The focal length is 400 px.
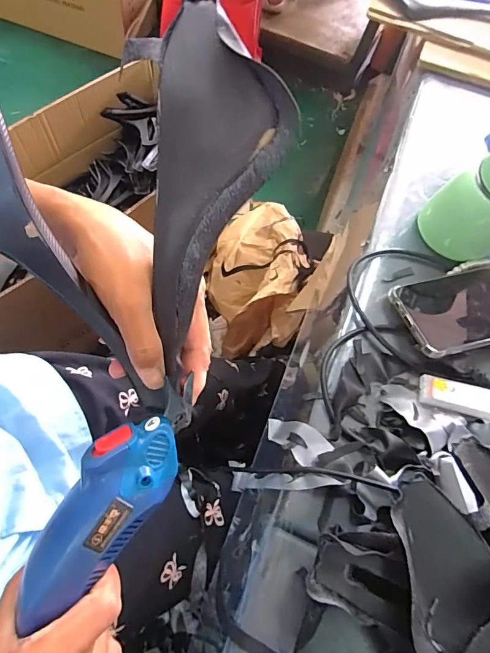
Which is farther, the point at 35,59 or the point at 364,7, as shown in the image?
the point at 364,7

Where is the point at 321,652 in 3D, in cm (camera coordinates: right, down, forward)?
(4.5, 22.0, 31.4)

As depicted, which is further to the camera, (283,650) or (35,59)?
(35,59)

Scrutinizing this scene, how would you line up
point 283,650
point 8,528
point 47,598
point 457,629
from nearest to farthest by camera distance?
point 47,598
point 457,629
point 283,650
point 8,528

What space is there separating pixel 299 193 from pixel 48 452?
1.586 m

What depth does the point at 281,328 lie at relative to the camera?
1.043 meters

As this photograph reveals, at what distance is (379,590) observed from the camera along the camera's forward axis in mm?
297

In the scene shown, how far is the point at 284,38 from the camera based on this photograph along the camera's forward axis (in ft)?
5.285

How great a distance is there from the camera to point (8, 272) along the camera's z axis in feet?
2.701

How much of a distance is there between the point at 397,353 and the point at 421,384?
3.4cm

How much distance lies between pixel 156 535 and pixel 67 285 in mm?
367

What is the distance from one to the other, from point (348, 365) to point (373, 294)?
3.51 inches

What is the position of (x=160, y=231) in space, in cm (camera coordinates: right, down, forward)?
(-4.8, -5.4, 20.6)

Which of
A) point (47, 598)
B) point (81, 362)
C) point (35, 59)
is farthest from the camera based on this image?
point (35, 59)

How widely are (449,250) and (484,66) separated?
31.1 centimetres

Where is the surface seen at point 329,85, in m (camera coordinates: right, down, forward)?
(0.363, -1.115, 1.768)

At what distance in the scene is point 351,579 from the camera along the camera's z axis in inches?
11.59

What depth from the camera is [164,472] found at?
235mm

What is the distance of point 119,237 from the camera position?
21.1 centimetres

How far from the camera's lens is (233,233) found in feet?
4.235

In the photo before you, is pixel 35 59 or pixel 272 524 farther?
pixel 35 59

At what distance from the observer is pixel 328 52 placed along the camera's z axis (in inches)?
64.05

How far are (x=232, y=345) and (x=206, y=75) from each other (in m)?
0.914
